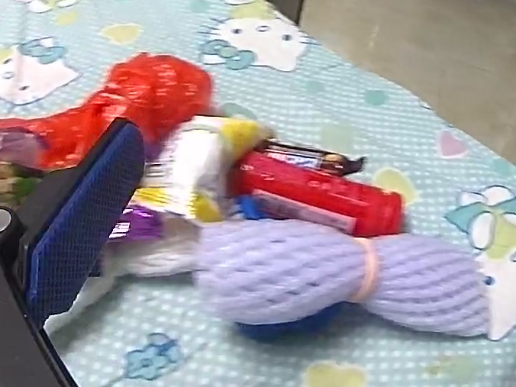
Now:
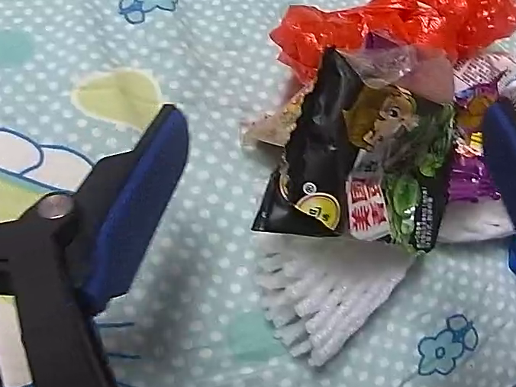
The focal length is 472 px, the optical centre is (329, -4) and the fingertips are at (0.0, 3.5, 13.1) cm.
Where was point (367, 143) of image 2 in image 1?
out of view
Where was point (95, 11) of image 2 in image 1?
out of view
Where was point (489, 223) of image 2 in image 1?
[165, 258]
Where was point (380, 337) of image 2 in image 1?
[94, 347]
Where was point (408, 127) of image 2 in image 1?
[10, 186]
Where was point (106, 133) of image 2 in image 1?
out of view
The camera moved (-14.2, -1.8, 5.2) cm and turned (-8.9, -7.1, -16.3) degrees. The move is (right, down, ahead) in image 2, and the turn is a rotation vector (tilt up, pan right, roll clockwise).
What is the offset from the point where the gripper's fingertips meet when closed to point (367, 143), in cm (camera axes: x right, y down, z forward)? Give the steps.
Match in image 1: out of view, so can't triangulate
Depth by eye ≈ 11.1 cm
Right of the camera = (x - centre x) · depth / focal length = (367 - 329) · 11.1 / 472 = 0.9 cm
Down from the camera = (y - centre y) · depth / focal length = (143 - (-4)) · 11.1 / 472 = 3.5 cm
Offset = (right, down, depth) - fingertips = (0.9, 3.5, 11.1) - (0.0, 3.5, 13.1) = (0.9, 0.0, -2.0) cm
Would the fingertips close on that exact spot? yes
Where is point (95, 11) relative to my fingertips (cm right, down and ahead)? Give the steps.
Match in image 1: out of view, so can't triangulate
Depth by eye ≈ 18.4 cm
Right of the camera ≈ -10.0 cm
Down from the camera ≈ 0.7 cm
Offset = (right, down, depth) - fingertips = (-10.0, 0.7, 18.4) - (0.0, 3.5, 13.1) = (-10.0, -2.8, 5.3) cm
Would the fingertips close on that exact spot? no
